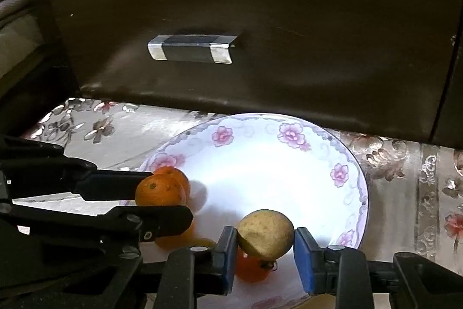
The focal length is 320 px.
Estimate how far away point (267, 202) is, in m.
0.244
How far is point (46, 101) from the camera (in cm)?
40.2
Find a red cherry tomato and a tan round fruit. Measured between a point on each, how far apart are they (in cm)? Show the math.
Red cherry tomato: pixel (253, 270), depth ≈ 18.5 cm
Tan round fruit: pixel (264, 233), depth ≈ 13.6 cm
Difference across the image ≈ 3.6 cm
Depth difference = 18.5 - 13.6 = 4.9 cm
Distance = √(difference across the image² + depth difference²) = √(3.6² + 4.9²) = 6.1 cm
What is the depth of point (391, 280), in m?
0.083
